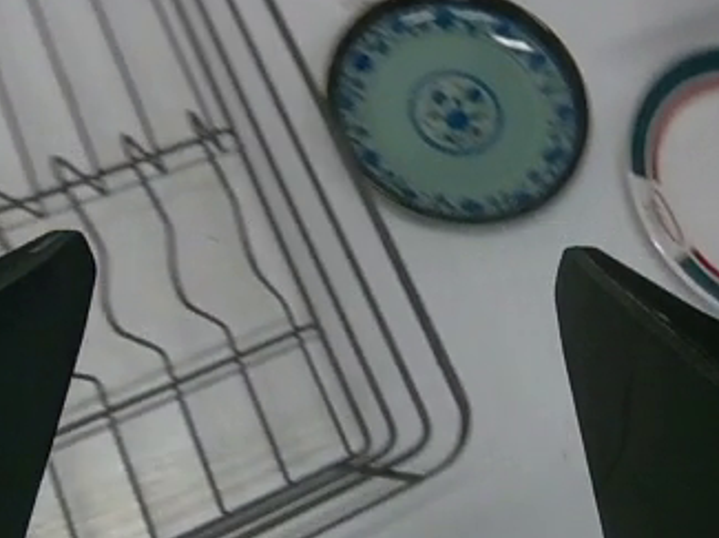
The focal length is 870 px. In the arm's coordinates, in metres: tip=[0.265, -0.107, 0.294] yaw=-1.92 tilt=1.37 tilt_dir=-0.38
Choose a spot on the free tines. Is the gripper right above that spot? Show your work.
Free tines: pixel (122, 160)
Spot straight below the gripper: (250, 481)
Gap right in the picture ≈ -0.075 m
Gap up in the picture ≈ 0.157 m
Picture right, in the arm's axes = (cos(yaw), sin(yaw)) = (cos(-1.92), sin(-1.92)) = (-0.342, -0.940)
Picture up, in the arm's axes = (-sin(yaw), cos(yaw)) = (0.940, -0.342)
Move = gap right × picture right + gap up × picture up = -0.075 × (-0.342, -0.940) + 0.157 × (0.940, -0.342) = (0.173, 0.017) m
Target = tip + move = (0.265, -0.107) + (0.173, 0.017) = (0.438, -0.090) m
Length of the move = √(0.173² + 0.017²) = 0.174 m
Lined up (within 0.02 m)? 0.174 ≥ 0.02, so no
